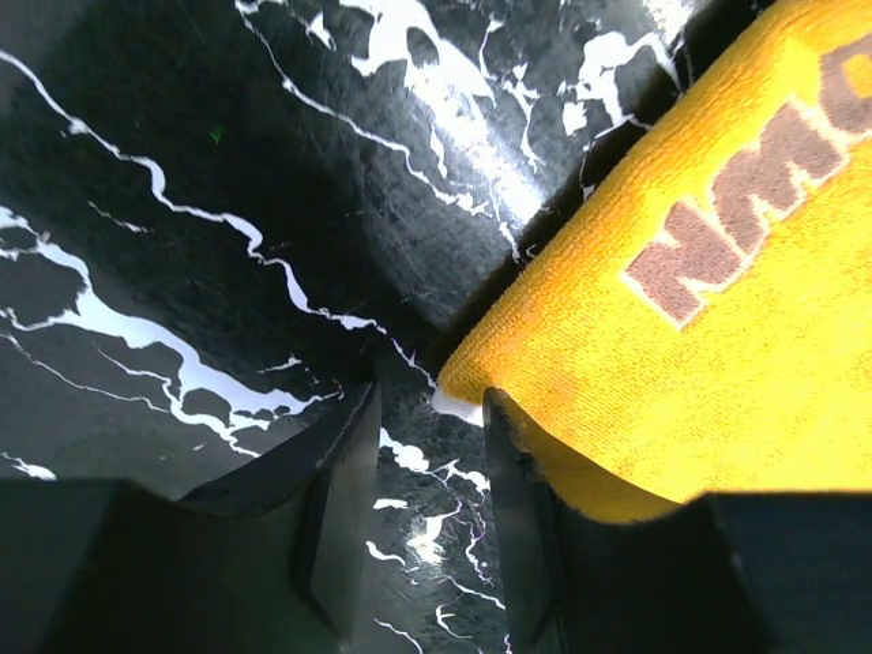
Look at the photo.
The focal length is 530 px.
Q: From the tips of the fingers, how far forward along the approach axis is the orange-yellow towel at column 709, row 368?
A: Roughly 1.9cm ahead of the tips.
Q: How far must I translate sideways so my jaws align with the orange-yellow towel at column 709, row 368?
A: For the orange-yellow towel at column 709, row 368: 8.8cm right.
